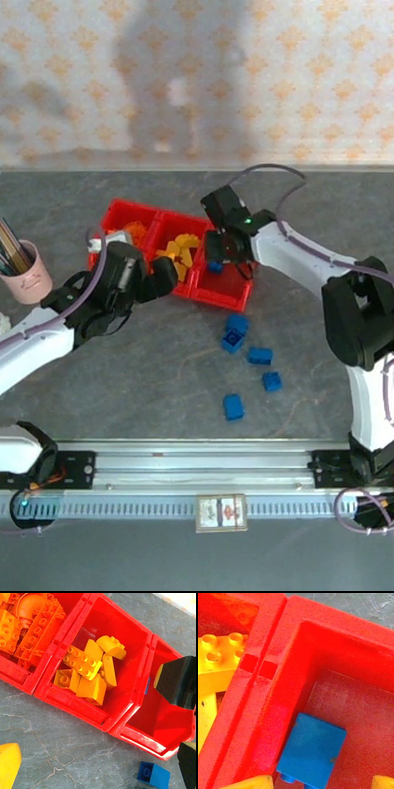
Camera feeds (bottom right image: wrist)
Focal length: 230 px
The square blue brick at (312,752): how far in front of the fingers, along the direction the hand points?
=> 40 mm forward.
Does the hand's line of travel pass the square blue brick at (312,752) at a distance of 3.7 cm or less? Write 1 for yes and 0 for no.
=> 1
